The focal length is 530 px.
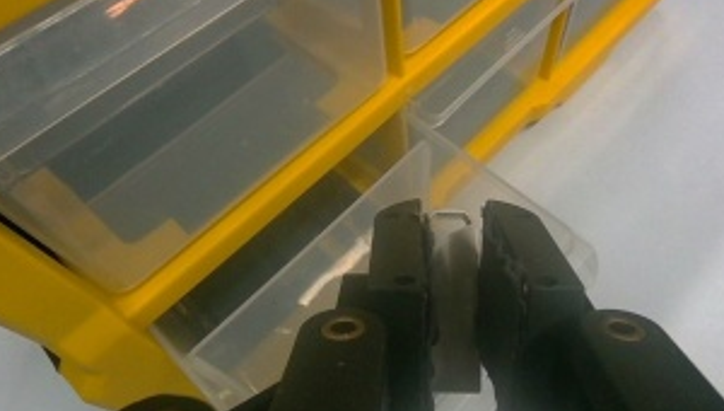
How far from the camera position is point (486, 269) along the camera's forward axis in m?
0.089

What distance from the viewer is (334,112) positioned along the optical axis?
0.175 m

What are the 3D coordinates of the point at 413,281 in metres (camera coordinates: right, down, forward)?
(0.008, 0.012, 0.080)

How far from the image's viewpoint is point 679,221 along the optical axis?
27.6 cm

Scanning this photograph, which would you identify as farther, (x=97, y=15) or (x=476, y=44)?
(x=476, y=44)

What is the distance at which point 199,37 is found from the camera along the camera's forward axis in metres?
0.121

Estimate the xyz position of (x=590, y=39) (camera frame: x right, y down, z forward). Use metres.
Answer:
(0.142, -0.103, 0.319)

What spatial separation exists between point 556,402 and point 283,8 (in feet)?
0.360

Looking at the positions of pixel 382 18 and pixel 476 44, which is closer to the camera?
pixel 382 18

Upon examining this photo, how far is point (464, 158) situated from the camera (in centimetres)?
19.0

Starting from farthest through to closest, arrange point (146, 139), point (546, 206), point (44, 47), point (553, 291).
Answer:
point (546, 206)
point (146, 139)
point (44, 47)
point (553, 291)

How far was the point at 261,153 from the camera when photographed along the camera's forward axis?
6.34 inches

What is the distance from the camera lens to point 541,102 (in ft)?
0.984

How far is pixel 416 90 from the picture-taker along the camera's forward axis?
197 millimetres

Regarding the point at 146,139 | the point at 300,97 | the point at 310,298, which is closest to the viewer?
the point at 146,139

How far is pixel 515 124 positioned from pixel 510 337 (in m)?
0.236

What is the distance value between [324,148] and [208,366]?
0.080m

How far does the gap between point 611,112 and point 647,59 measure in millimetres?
55

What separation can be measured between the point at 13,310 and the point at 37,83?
0.056m

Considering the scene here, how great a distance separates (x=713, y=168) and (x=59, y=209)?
0.322 m

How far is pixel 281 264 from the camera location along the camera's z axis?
281mm

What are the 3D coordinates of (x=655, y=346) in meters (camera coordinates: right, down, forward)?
(0.038, 0.018, 0.064)

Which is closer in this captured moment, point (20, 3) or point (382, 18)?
point (20, 3)
